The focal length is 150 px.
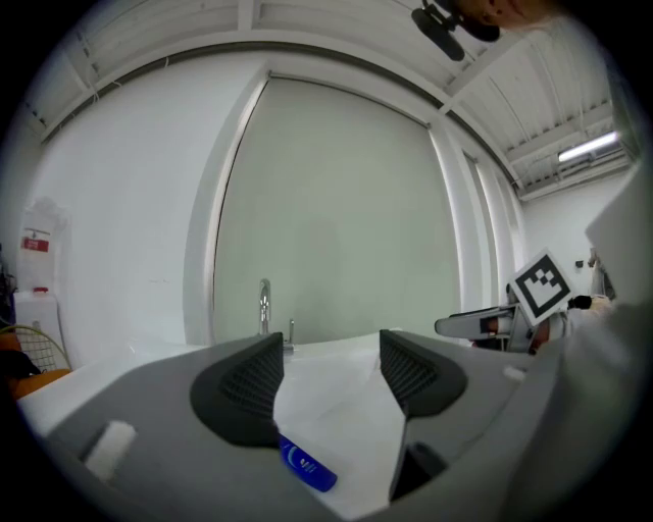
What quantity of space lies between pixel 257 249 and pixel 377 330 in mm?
642

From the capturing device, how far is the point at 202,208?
431 mm

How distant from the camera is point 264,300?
0.26 m

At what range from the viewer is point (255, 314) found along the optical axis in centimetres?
53.2

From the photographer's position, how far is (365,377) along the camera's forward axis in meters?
0.36

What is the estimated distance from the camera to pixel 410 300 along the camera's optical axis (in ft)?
2.48

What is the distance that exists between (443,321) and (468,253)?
3.677 feet

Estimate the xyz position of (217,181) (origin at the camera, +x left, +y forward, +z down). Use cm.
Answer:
(45.5, 50.6, -31.5)

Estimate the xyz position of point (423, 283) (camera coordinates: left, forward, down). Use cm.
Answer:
(-54.3, 80.0, 14.4)

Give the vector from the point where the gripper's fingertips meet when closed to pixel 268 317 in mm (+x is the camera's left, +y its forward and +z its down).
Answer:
(114, 139, 49)

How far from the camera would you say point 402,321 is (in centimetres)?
72.5

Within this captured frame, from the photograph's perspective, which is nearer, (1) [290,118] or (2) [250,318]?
(2) [250,318]

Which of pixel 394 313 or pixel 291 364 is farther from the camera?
pixel 394 313

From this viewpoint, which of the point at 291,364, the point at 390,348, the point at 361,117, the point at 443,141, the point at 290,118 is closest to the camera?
the point at 390,348

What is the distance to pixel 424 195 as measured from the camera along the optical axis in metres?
0.91

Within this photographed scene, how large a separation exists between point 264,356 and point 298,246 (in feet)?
1.86

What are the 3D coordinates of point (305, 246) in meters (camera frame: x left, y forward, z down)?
(0.099, 0.626, -0.053)

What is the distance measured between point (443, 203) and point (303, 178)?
103.1 centimetres

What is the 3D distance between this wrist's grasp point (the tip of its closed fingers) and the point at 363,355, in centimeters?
46.3

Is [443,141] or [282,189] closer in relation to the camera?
[282,189]

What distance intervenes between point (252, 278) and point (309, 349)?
0.33 metres

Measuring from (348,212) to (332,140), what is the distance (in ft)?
1.52

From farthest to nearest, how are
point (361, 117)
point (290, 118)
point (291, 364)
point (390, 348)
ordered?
point (361, 117) > point (290, 118) > point (291, 364) > point (390, 348)

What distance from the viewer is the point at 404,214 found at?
0.82m

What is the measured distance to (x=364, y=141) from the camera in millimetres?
818

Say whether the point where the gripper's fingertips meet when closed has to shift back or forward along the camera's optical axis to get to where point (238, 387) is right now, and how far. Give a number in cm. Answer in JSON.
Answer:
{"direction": "back", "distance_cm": 6.5}

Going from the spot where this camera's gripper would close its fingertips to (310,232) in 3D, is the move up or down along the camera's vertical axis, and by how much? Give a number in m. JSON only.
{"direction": "up", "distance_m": 0.164}
